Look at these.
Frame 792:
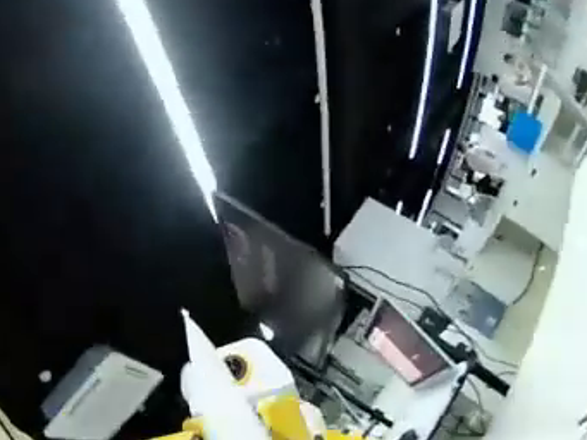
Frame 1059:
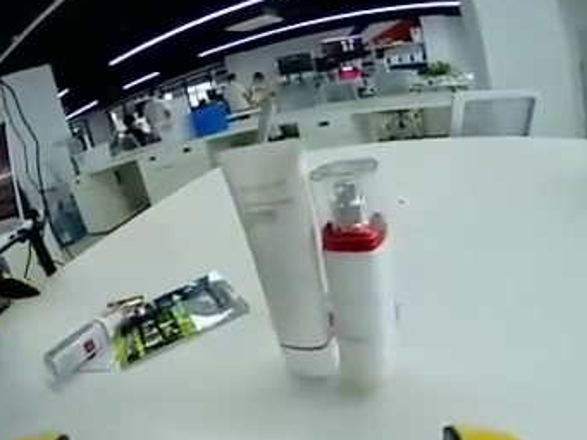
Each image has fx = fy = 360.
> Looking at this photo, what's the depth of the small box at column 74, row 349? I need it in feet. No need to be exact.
1
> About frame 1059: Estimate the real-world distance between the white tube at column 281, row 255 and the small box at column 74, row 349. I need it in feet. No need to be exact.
1
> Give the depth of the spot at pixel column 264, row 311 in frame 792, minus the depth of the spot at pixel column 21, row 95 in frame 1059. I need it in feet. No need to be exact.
-8
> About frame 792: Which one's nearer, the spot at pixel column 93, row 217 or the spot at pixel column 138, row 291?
spot at pixel column 93, row 217
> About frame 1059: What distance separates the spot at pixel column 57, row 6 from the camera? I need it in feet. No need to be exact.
9
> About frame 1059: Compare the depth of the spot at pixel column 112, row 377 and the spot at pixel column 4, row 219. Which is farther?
spot at pixel column 4, row 219
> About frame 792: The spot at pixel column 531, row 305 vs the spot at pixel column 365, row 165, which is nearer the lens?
spot at pixel column 531, row 305
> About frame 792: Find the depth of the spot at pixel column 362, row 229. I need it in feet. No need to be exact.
17
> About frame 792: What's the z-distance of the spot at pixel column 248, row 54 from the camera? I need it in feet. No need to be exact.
8
